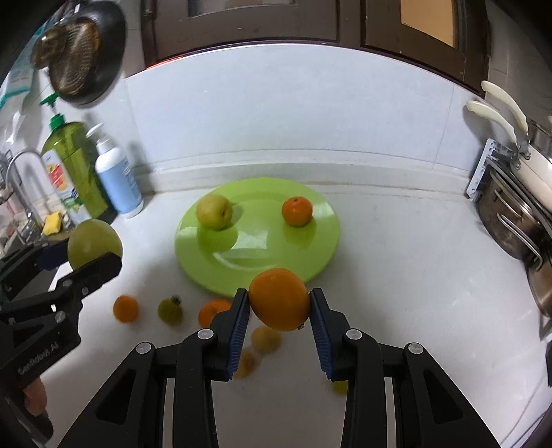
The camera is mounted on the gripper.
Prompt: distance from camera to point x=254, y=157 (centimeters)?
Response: roughly 35.4 centimeters

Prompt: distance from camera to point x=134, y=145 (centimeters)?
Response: roughly 31.8 centimeters

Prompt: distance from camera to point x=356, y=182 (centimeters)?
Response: roughly 37.4 centimeters

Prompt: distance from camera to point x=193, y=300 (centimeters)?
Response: roughly 22.4 centimeters

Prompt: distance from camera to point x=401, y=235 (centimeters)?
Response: roughly 28.8 centimeters

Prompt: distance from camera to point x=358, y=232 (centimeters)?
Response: roughly 29.4 centimeters

